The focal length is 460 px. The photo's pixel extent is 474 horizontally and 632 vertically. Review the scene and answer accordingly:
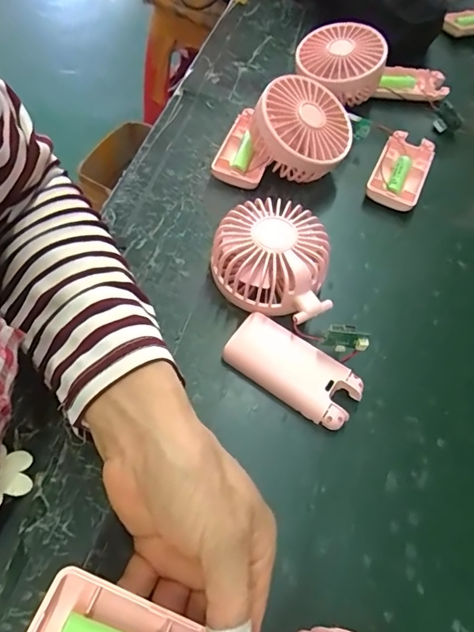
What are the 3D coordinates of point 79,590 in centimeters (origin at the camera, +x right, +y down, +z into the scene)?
(-6.7, 11.7, 19.5)

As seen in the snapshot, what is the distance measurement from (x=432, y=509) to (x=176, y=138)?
37.3 cm

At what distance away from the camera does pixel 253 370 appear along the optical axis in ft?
1.044

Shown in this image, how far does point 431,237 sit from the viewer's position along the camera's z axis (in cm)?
39.3

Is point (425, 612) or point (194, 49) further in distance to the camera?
point (194, 49)

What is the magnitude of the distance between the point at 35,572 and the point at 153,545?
81mm

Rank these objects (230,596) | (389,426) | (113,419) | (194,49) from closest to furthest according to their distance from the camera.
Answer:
(230,596), (113,419), (389,426), (194,49)

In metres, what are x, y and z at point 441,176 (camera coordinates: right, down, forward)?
(0.194, -0.132, 0.431)

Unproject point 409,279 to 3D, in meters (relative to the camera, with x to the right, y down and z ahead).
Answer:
(0.139, -0.030, 0.367)

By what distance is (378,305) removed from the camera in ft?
1.181

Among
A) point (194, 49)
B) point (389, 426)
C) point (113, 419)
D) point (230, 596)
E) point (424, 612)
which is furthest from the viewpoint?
point (194, 49)

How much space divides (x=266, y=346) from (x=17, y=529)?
0.188 m

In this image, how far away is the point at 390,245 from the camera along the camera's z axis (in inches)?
15.23

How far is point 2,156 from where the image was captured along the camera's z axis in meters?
0.245

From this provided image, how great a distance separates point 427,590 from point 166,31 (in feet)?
3.543

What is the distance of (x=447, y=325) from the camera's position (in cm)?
35.2

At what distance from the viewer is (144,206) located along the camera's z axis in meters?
0.394

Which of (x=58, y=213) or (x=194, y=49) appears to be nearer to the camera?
(x=58, y=213)

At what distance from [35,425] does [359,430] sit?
8.37 inches

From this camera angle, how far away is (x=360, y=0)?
508 mm

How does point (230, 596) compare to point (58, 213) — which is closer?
point (230, 596)

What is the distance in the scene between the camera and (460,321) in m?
0.354

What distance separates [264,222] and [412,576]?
0.245 m
